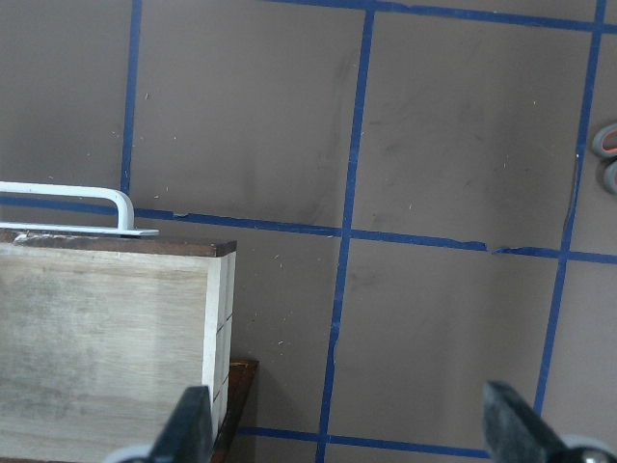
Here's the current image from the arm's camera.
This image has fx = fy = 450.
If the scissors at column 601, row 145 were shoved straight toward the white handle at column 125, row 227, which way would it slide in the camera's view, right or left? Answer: left
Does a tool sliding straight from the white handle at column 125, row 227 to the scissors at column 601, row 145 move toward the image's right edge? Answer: yes
